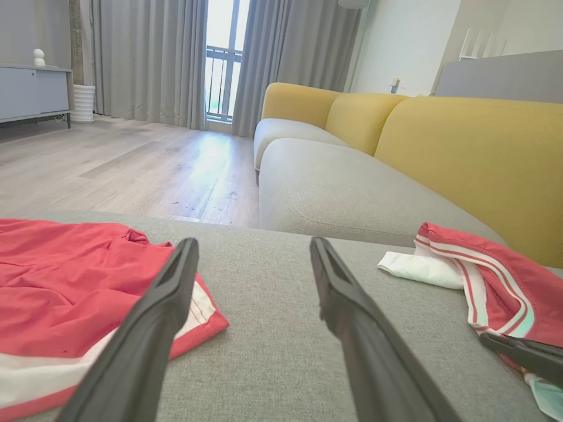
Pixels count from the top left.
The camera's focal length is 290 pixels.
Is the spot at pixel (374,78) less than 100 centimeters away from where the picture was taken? No
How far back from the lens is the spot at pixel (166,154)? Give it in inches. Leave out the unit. 85.0
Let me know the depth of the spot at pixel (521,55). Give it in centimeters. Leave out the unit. 123.4
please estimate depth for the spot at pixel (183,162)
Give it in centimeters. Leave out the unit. 203.2
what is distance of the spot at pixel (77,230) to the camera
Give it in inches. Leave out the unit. 11.8
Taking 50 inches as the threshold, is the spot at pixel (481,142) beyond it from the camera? No
